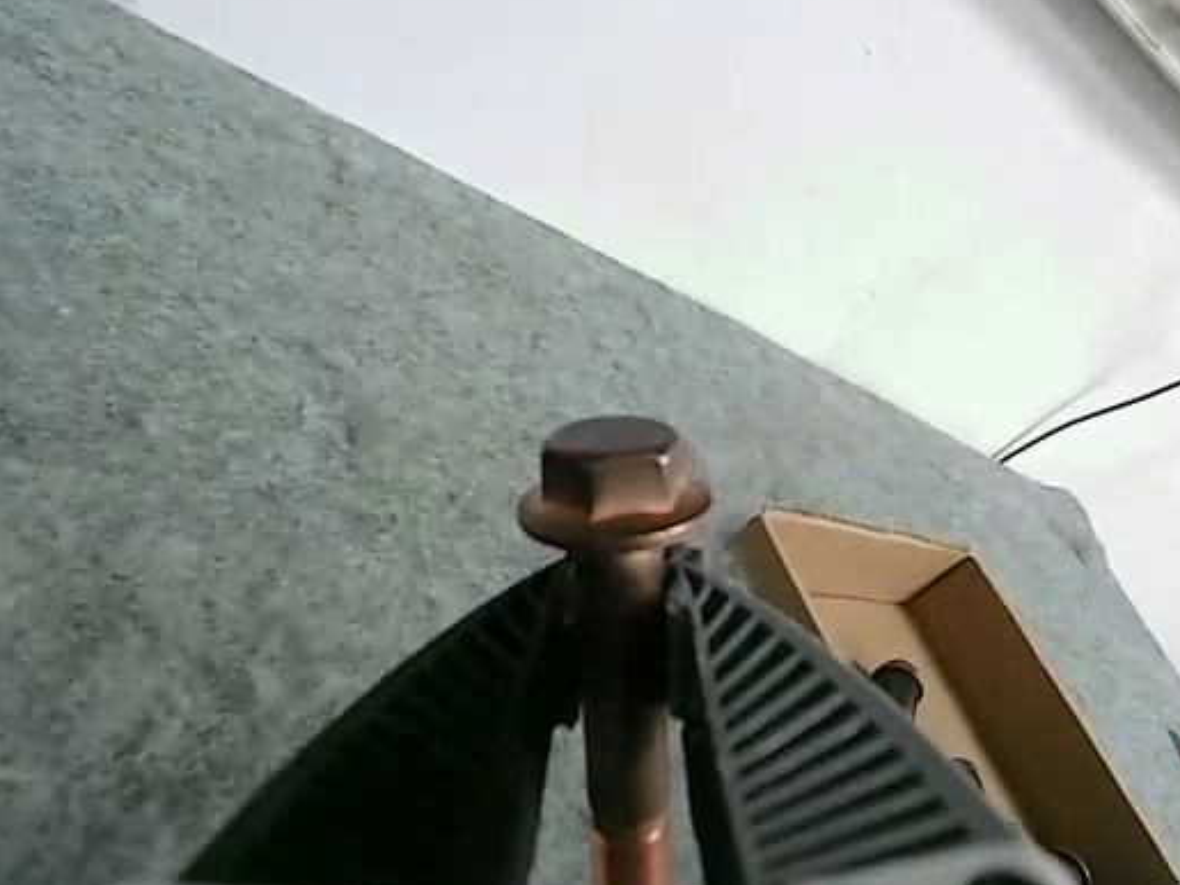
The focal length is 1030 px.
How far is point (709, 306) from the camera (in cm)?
56.5
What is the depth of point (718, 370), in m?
0.520
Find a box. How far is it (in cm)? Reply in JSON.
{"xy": [880, 594], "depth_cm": 45.0}
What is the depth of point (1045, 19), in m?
0.499
